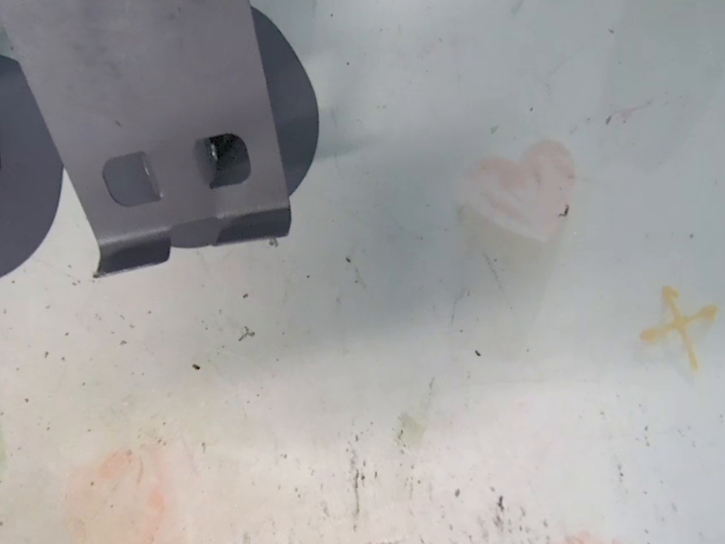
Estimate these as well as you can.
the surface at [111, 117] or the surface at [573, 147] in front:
The surface at [111, 117]
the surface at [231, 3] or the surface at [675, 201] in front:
The surface at [231, 3]
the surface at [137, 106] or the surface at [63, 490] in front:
The surface at [137, 106]
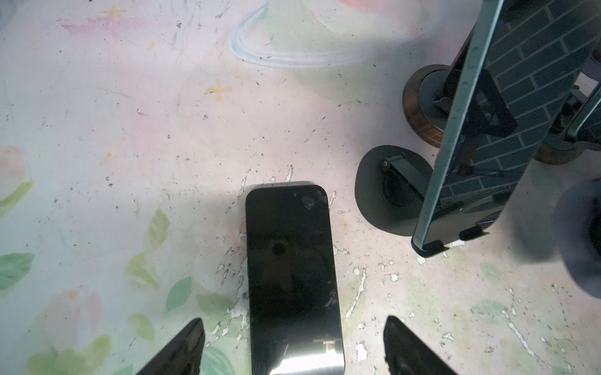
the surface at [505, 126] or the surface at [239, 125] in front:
The surface at [505, 126]
